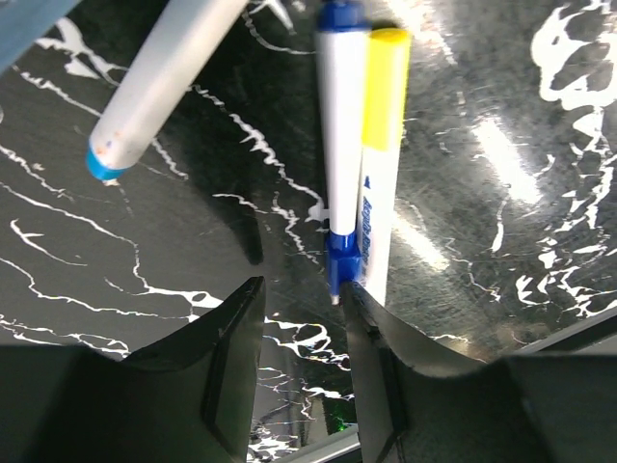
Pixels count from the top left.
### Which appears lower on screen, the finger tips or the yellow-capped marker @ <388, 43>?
The finger tips are lower in the shot.

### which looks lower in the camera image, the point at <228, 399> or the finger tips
The point at <228, 399> is lower in the camera image.

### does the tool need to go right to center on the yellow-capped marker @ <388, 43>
Yes.

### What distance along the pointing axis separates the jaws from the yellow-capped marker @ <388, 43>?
About 1.3 centimetres along the axis.

